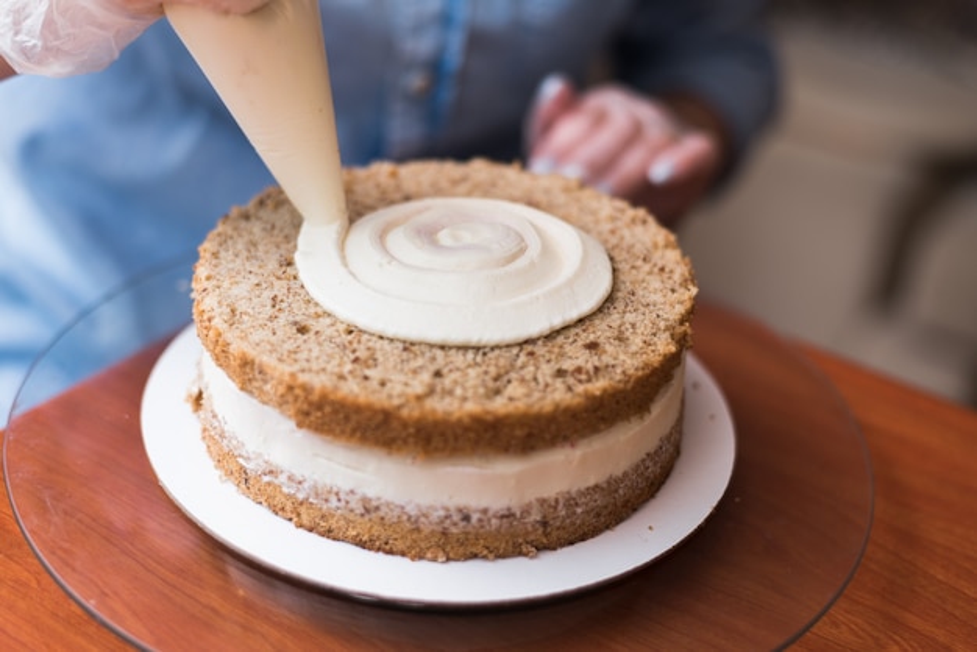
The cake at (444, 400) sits 20.4in from the camera.
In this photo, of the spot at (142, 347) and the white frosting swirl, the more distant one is the spot at (142, 347).
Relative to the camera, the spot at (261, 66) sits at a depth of 22.2in.
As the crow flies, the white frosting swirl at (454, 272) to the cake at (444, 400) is 2.6in.
